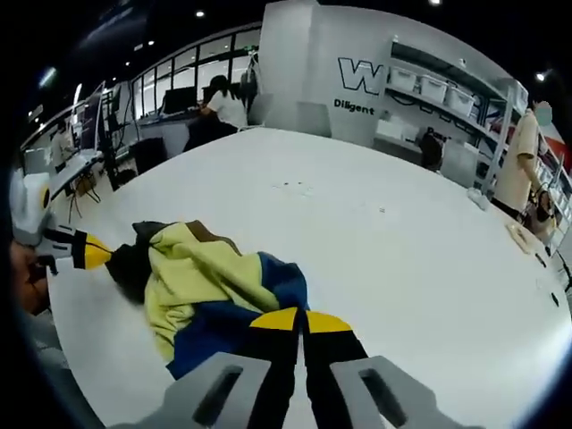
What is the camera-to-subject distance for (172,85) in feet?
9.456

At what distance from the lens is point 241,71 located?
2.512m

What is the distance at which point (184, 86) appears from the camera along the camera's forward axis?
2.860 meters

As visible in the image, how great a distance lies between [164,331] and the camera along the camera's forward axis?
12.6 centimetres

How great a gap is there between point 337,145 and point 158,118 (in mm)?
2505

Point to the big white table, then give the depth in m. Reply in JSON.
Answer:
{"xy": [384, 241], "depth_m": 0.310}

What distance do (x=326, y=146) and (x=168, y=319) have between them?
2.600 feet

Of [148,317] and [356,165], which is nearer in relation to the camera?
[148,317]

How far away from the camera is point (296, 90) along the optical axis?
1.888 meters

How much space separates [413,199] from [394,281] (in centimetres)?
32.2

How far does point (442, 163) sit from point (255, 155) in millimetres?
1673

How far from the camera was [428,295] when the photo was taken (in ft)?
0.730

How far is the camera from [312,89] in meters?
2.020

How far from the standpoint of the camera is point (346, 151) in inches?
28.64

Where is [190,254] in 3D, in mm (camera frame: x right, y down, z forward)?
(-109, 31, 171)

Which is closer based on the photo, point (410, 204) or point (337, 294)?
point (337, 294)

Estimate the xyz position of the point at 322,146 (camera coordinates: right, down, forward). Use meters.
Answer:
(0.107, -0.331, 0.745)

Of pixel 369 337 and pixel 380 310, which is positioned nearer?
pixel 369 337
